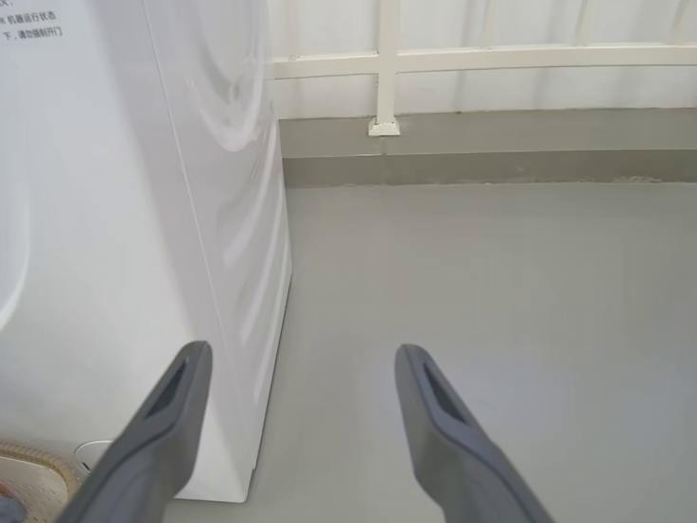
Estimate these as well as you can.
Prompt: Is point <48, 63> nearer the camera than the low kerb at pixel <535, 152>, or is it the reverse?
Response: point <48, 63>

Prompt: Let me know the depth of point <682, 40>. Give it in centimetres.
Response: 104 centimetres

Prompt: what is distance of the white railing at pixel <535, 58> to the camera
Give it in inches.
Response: 39 inches

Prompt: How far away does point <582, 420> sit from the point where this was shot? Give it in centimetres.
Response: 56 centimetres

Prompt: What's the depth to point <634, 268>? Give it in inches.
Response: 32 inches

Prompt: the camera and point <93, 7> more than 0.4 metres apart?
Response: nope

